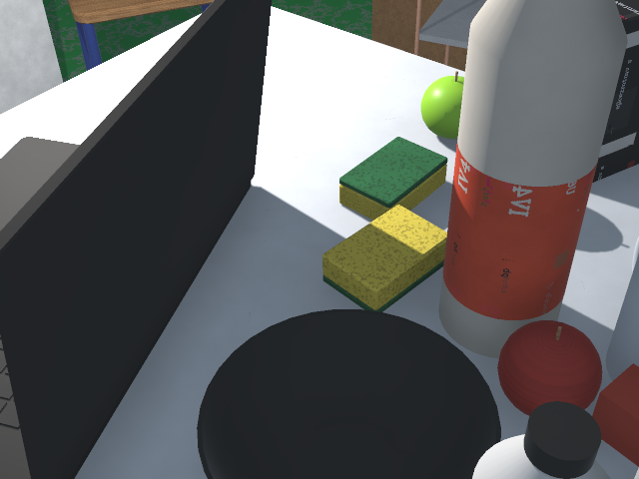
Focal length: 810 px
### Whats the length of the sponge @ (385, 258)
(a) 0.023 meters
(b) 0.093 meters
(c) 0.046 meters
(d) 0.187 meters
(b) 0.093 meters

### i need the depth for the laptop
(a) 0.214 meters
(b) 0.100 meters
(c) 0.461 meters
(c) 0.461 meters

### Quick check: how far is the sponge @ (385, 258) from the laptop @ (119, 236)?
(a) 0.231 meters
(b) 0.113 meters
(a) 0.231 meters

### 0.04 meters of clearance, enough for the sponge @ (385, 258)?
(a) Yes
(b) No
(b) No

### Depth reading at the sponge @ (385, 258)?
(a) 0.253 meters
(b) 0.620 meters
(c) 0.396 meters
(b) 0.620 meters

